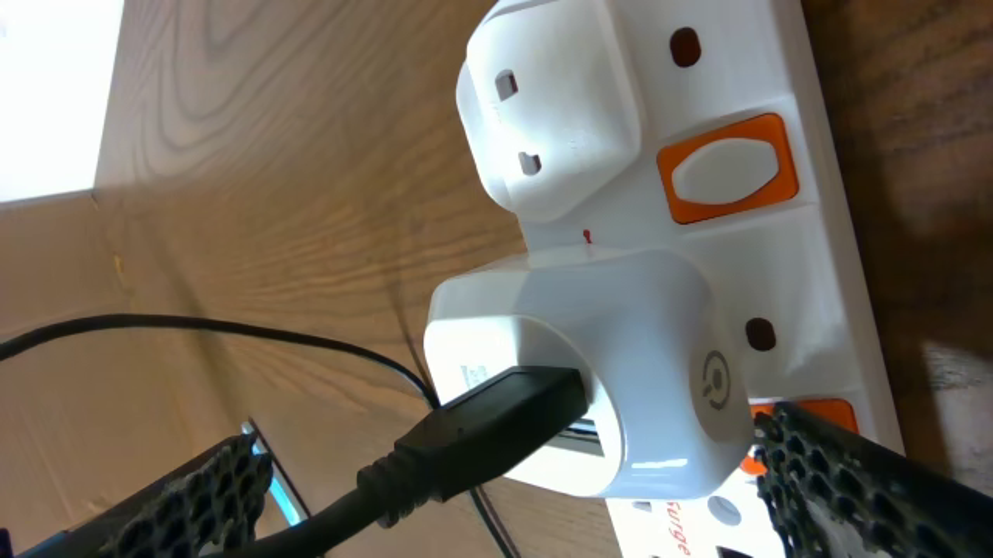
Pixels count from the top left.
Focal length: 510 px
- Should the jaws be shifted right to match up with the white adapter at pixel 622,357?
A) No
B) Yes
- B) Yes
